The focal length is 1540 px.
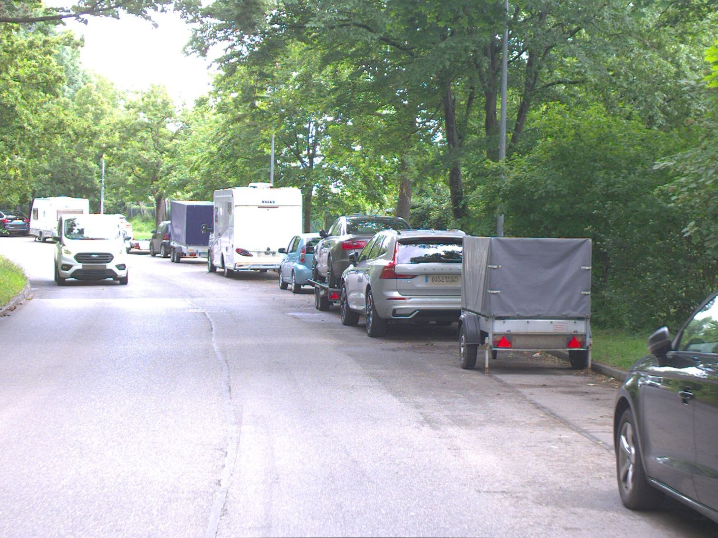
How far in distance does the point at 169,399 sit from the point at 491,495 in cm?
580

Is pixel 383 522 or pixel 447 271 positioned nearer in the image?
pixel 383 522

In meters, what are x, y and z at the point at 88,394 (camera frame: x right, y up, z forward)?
(-2.64, -1.22, 15.03)

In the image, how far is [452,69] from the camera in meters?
27.6

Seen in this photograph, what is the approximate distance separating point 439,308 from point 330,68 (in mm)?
14237

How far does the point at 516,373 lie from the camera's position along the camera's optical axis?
58.1ft

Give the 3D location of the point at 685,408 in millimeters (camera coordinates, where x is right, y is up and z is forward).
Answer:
(1618, -688, 7621)

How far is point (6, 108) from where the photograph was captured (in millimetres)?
41676

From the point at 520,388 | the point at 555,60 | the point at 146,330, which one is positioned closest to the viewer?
the point at 520,388

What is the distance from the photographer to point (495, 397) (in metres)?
15.2

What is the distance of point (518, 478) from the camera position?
33.0 feet

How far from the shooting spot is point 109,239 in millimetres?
43687

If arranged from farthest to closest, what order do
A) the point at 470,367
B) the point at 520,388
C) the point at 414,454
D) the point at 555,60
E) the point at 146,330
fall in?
the point at 555,60 > the point at 146,330 > the point at 470,367 > the point at 520,388 > the point at 414,454

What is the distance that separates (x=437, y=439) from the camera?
39.1 ft

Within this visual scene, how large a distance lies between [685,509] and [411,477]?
209 centimetres

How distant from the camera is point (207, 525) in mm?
8351

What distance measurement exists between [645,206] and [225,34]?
14.5 meters

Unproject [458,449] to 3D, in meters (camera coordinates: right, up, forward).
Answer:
(0.74, -1.33, 11.41)

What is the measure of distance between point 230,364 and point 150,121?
61.6 metres

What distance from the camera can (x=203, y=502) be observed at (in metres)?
9.04

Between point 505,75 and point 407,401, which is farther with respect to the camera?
point 505,75

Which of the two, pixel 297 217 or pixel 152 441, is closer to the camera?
pixel 152 441

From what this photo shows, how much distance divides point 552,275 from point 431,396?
3006 millimetres
